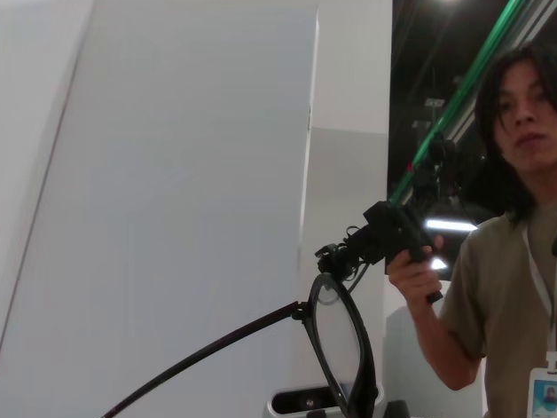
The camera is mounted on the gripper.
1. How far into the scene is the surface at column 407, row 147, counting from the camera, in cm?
456.9 cm
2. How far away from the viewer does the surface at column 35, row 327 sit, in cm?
70.3 cm
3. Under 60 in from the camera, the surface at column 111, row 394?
yep
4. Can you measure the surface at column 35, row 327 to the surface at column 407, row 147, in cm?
416.5 cm
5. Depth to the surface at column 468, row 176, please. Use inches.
44.7 in
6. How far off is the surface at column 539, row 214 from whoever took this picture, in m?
0.951 m
